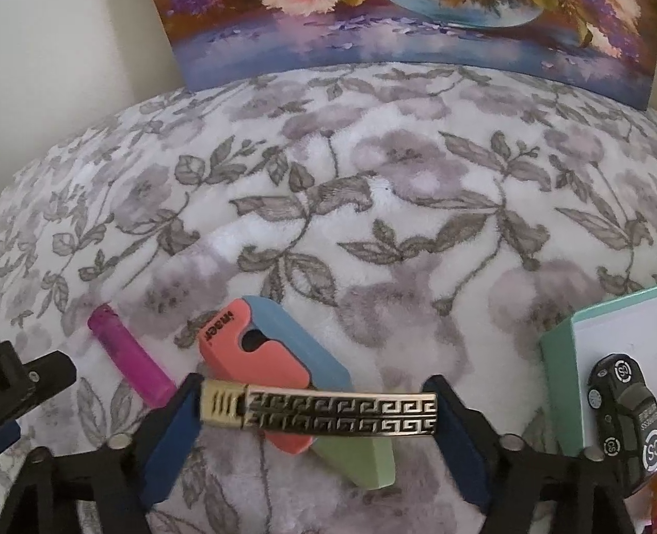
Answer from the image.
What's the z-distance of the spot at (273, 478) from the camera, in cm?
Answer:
about 11.5 cm
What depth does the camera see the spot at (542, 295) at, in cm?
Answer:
about 13.7 cm
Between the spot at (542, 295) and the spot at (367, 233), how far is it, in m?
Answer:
about 0.101 m
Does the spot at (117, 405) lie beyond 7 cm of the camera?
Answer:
yep
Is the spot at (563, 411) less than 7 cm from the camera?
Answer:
nope
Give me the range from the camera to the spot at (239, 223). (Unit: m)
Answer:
about 0.186 m
